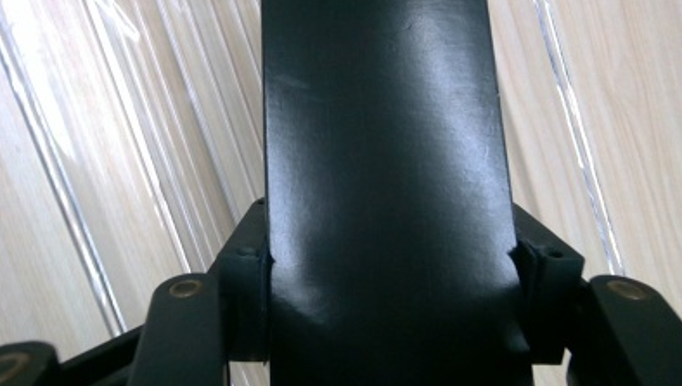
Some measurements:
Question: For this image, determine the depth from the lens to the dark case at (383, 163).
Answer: 7.8 centimetres

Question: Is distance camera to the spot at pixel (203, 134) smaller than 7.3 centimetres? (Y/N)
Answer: N

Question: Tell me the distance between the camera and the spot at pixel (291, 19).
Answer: 8.1 centimetres

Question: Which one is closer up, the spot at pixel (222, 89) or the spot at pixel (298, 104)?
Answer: the spot at pixel (298, 104)

